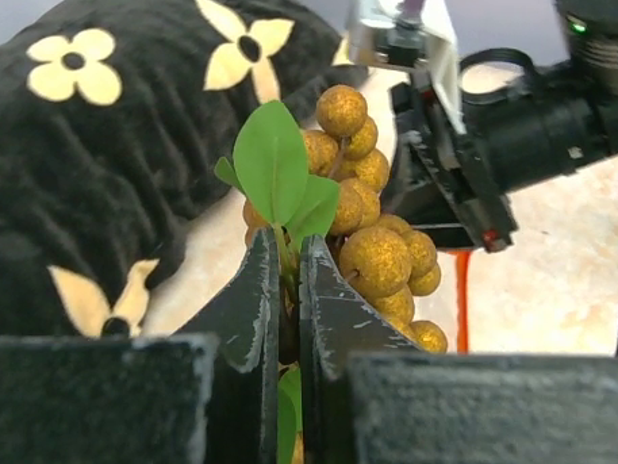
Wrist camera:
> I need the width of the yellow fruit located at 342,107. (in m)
about 0.018 m
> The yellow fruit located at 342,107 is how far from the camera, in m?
about 0.191 m
